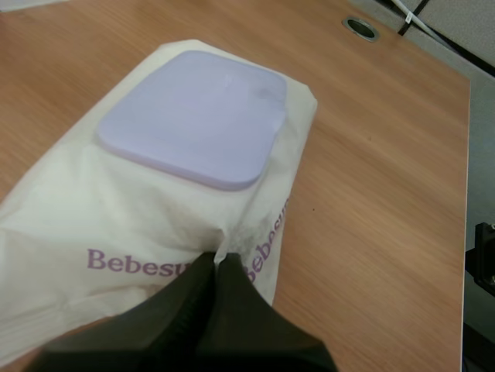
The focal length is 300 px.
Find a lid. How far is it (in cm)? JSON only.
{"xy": [202, 122], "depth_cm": 13.4}
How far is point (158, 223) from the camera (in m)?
0.111
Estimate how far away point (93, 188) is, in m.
0.110
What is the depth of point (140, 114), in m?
0.126
